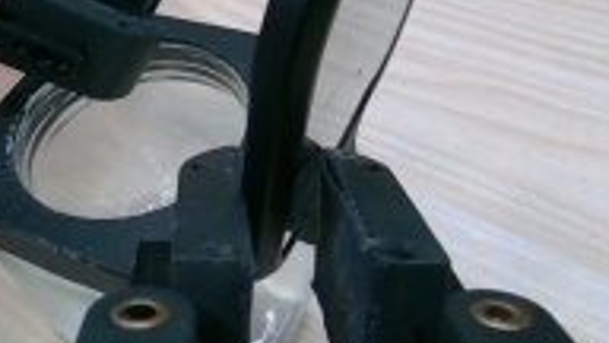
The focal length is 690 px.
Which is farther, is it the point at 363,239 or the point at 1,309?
the point at 1,309

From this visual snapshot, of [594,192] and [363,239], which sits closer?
[363,239]

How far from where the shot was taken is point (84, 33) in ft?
0.510

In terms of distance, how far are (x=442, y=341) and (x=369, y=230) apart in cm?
1.5

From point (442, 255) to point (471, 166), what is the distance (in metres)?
0.175

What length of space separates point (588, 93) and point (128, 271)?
19.7cm

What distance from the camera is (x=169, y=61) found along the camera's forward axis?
0.176 m

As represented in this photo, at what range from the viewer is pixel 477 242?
8.95 inches

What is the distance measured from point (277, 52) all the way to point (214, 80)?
0.324ft

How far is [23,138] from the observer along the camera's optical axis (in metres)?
0.163

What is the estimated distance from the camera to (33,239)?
138mm

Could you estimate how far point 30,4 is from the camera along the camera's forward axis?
0.149 metres

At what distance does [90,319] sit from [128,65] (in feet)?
0.348

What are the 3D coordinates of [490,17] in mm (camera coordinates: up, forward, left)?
(63, 294, -75)

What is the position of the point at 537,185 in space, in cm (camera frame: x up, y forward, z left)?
(-0.5, 23.9, -7.6)

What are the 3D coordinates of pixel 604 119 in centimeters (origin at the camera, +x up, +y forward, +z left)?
(1.8, 25.6, -10.4)

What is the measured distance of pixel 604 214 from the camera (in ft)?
0.756

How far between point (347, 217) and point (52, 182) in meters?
0.099

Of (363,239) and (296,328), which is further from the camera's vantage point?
(296,328)

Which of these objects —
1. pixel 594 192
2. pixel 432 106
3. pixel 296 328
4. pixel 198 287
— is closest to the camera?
pixel 198 287

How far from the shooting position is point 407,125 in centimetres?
26.0

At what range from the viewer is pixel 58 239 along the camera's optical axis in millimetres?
137

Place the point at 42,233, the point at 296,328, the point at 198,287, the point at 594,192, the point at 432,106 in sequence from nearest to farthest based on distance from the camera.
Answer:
the point at 198,287 → the point at 42,233 → the point at 296,328 → the point at 594,192 → the point at 432,106
